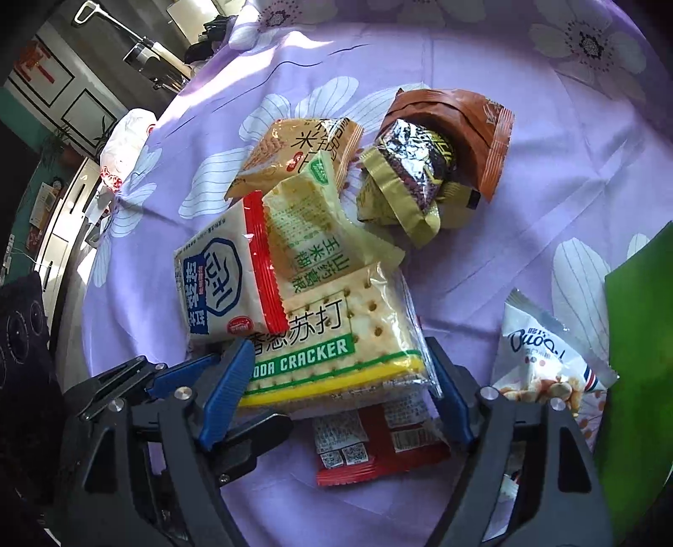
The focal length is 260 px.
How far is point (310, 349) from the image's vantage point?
10.2 cm

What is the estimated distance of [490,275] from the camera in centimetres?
11.9

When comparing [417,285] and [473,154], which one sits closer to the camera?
[473,154]

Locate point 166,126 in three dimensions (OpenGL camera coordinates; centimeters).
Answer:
(-26.2, 22.5, -28.0)

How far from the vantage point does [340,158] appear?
154 millimetres

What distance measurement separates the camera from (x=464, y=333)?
4.49 inches

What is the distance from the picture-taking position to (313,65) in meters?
0.24

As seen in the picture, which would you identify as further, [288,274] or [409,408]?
[288,274]

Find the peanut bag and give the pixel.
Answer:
[547, 366]

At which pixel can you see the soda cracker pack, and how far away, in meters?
[332,341], 0.100 meters

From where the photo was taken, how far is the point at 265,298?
0.11 metres

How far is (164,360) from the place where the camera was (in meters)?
0.15

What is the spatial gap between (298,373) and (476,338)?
0.09 metres

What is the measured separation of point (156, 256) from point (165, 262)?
0.02 metres

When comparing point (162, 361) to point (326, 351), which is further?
point (162, 361)

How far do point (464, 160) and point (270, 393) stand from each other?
14.0 centimetres

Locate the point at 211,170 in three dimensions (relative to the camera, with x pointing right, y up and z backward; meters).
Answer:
(-0.118, 0.097, -0.206)

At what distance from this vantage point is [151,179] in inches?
9.45

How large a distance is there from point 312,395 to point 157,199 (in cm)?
25.8

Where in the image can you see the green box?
[639, 337]

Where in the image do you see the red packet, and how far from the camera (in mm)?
[379, 446], 97 mm
